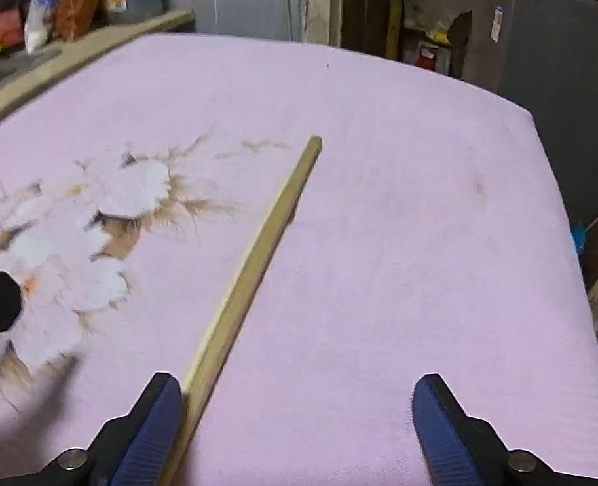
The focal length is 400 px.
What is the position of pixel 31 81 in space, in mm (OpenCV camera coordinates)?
(-333, -212, 397)

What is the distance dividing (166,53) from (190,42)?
0.036 meters

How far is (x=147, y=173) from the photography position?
0.223 metres

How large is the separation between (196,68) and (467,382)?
1.138 ft

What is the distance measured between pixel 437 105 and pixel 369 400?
25.9 centimetres

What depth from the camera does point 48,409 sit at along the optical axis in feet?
0.392

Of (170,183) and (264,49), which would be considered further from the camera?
(264,49)

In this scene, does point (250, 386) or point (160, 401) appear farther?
point (250, 386)

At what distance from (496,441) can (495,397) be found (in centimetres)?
5.4

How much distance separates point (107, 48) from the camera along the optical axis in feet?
1.560

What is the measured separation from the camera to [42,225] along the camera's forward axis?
0.191 meters

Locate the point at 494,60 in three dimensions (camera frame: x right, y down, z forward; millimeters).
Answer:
(507, -485, 889)

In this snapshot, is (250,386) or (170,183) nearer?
(250,386)

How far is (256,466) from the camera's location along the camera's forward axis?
109mm

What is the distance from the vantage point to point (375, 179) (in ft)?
0.725

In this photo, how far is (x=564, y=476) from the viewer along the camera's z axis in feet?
0.197

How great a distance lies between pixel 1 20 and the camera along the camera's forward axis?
1.647 feet

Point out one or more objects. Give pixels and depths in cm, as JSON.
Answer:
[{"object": "chopsticks", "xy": [243, 289], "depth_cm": 15.9}]
